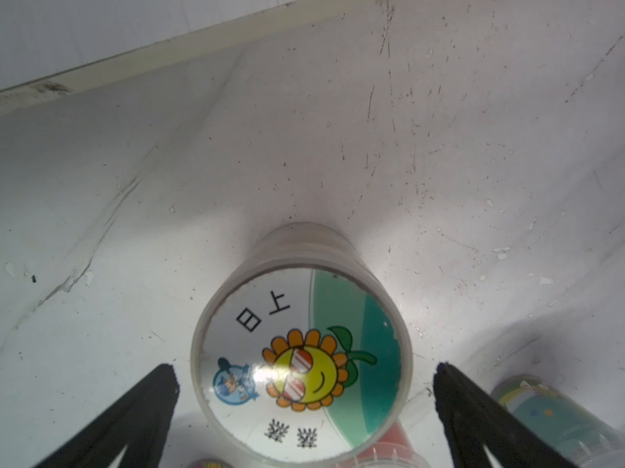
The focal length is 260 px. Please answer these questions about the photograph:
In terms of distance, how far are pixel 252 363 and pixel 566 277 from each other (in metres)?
0.217

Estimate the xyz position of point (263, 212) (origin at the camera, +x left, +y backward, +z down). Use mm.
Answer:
(33, -175, -13)

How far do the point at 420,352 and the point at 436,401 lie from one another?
0.102 m

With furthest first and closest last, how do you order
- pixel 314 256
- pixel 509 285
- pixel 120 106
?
1. pixel 509 285
2. pixel 120 106
3. pixel 314 256

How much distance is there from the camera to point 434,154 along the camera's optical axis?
17.0 centimetres

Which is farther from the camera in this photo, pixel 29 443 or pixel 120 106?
pixel 29 443

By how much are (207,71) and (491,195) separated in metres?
0.196

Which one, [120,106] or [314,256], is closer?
[314,256]

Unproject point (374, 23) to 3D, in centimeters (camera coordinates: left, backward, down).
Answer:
(-3.7, -15.7, -11.9)

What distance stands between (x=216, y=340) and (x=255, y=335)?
0.047ft

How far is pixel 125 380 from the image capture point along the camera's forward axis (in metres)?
0.195

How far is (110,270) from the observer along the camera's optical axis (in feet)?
0.594

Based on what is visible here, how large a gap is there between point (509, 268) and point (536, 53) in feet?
0.418

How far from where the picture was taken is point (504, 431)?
0.067 meters

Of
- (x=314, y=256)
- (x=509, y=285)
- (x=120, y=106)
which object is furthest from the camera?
(x=509, y=285)

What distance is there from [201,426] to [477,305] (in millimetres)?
221

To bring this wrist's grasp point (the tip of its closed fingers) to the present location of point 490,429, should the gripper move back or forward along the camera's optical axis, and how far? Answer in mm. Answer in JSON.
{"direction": "back", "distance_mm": 25}

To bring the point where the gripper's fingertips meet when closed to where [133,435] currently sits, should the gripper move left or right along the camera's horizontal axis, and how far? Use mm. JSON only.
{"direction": "left", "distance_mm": 48}

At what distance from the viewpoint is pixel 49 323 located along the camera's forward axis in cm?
18.7

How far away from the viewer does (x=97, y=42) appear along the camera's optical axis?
0.100m

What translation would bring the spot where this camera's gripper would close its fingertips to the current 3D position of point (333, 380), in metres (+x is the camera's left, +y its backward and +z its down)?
(-0.009, -0.004, 0.002)

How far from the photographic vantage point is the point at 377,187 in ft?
0.569

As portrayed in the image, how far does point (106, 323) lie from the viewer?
187 millimetres

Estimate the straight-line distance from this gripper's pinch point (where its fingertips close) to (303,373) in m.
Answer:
0.004

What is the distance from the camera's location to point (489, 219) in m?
0.178

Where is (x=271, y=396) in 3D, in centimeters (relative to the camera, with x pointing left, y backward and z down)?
(1.6, -10.0, 5.8)

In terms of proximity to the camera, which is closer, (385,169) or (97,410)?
(385,169)
